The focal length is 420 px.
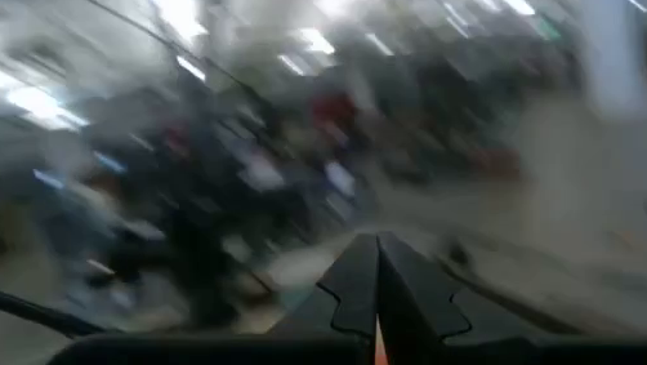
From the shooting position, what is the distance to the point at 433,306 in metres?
0.067

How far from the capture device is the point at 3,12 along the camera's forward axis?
237.1 centimetres

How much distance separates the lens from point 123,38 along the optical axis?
8.061ft

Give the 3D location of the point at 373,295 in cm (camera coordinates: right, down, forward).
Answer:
(0.9, 2.0, 7.3)

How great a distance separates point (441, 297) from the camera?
0.231ft

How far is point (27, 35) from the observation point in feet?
7.924

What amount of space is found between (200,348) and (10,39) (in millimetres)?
3080

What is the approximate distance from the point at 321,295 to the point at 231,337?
3.6 centimetres

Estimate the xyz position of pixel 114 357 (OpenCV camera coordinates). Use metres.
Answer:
(-0.018, 0.015, 0.037)

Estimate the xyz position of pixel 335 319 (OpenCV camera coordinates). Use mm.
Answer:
(2, 21, 63)

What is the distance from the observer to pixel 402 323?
0.078 m

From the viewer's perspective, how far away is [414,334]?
7.1 cm

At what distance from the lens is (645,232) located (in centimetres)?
165.2

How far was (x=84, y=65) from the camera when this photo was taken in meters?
2.480
